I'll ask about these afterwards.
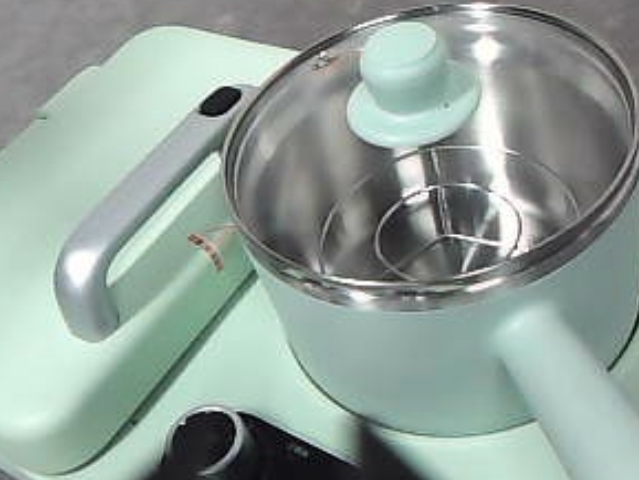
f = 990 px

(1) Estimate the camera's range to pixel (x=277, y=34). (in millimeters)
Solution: 706 mm
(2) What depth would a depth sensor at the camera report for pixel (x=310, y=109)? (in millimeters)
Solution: 420 mm
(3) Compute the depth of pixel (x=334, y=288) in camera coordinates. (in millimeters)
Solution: 341 mm
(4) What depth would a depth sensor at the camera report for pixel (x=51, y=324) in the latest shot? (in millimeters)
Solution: 432 mm
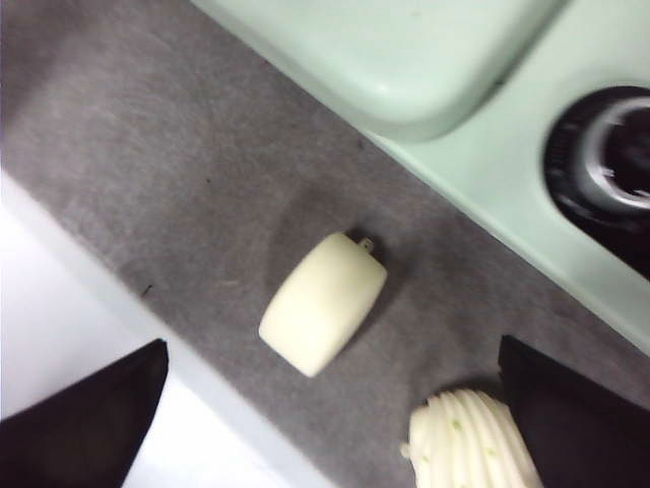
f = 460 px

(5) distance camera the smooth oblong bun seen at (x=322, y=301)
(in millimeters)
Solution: 192 mm
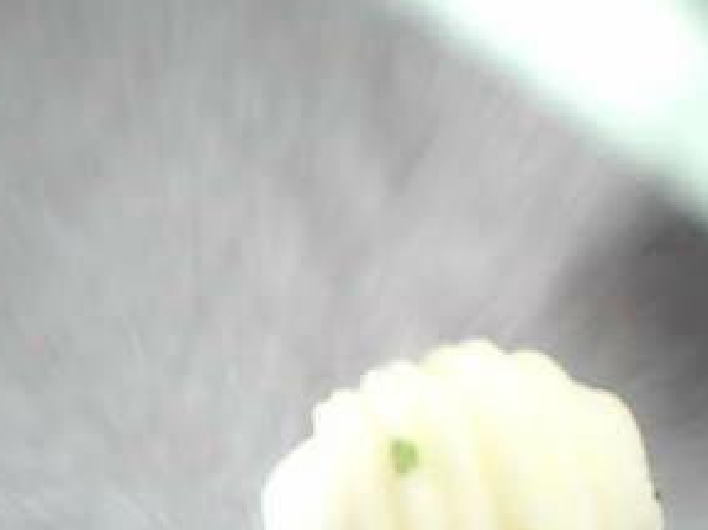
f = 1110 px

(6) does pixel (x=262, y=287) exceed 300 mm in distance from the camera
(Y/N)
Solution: N
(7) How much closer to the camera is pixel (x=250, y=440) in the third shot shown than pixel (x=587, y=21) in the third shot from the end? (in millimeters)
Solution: 416 mm
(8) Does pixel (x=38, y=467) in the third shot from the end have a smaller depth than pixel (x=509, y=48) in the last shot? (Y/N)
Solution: N
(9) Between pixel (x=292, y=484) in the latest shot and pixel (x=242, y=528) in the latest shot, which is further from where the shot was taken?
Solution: Pixel (x=242, y=528) in the latest shot
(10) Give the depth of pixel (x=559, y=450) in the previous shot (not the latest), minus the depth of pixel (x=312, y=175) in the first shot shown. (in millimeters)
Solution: -310 mm
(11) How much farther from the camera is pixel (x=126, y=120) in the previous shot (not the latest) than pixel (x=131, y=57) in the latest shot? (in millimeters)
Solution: 51 mm
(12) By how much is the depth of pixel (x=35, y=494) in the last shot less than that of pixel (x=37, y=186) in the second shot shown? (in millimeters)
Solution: 54 mm
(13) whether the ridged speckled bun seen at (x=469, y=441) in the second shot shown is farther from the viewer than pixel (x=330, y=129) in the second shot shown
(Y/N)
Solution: N
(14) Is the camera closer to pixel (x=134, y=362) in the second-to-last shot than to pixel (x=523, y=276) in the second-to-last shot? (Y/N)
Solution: Y
